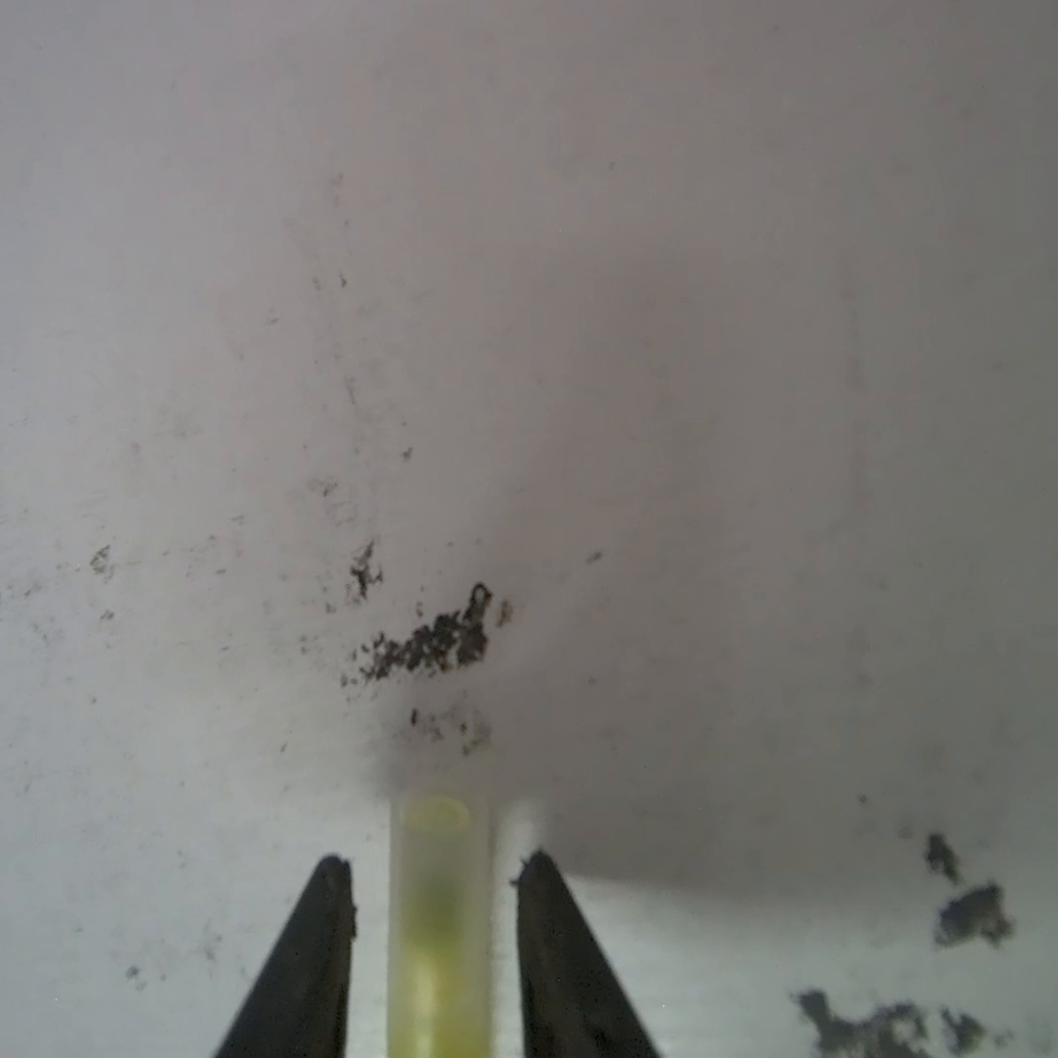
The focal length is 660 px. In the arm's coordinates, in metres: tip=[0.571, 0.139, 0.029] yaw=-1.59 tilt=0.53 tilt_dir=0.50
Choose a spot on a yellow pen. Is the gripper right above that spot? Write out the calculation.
Yellow pen: at (440, 952)
Where the gripper would land: (443, 877)
Offset right in the image ≈ 0.000 m
Offset up in the image ≈ -0.010 m
Image right, in the arm's axes = (cos(yaw), sin(yaw)) = (cos(-1.59), sin(-1.59)) = (-0.019, -1.000)
Image up, in the arm's axes = (-sin(yaw), cos(yaw)) = (1.000, -0.019)
Move = offset right * image right + offset up * image up = 0.000 * (-0.019, -1.000) + (-0.010) * (1.000, -0.019) = (-0.010, 0.000) m
Goal = tip + move = (0.571, 0.139) + (-0.010, 0.000) = (0.561, 0.139) m
Length of the move = sqrt((-0.010)^2 + 0.000^2) = 0.010 m
Lined up (within 0.02 m)? 0.010 < 0.02, so yes
